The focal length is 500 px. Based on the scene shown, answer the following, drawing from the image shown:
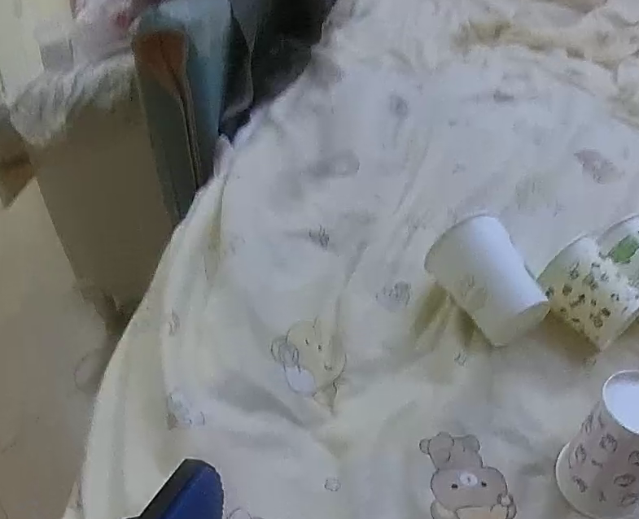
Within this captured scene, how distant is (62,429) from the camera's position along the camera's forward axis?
924 millimetres

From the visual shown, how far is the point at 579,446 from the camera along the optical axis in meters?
0.243

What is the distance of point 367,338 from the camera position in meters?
0.365

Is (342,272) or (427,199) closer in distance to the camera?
(342,272)

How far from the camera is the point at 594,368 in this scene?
0.324m

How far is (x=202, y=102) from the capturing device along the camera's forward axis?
1.850 feet

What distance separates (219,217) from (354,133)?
21.2 cm

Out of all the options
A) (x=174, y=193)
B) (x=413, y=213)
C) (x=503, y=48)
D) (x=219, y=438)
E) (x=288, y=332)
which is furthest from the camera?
(x=503, y=48)

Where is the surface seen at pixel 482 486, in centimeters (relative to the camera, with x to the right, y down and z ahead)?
(9.2, 13.4, 26.2)

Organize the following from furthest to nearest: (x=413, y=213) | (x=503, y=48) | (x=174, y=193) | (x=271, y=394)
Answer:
(x=503, y=48) → (x=174, y=193) → (x=413, y=213) → (x=271, y=394)

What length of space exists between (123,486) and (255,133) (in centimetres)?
41.3

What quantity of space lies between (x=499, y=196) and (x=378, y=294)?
20.3 centimetres

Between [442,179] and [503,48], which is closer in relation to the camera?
[442,179]

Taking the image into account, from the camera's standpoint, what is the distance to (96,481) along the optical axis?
10.74 inches

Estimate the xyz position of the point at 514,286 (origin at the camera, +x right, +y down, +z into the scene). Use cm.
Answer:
(13.3, 1.7, 32.5)

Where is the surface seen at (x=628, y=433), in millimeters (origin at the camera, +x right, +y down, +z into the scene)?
(155, 88, 208)

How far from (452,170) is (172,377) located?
0.388 metres

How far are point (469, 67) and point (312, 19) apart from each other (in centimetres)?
46.8

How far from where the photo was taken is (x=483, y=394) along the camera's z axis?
318mm

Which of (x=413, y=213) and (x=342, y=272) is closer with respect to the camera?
(x=342, y=272)

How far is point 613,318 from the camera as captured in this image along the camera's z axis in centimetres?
31.1

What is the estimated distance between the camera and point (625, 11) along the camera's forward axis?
1.074m
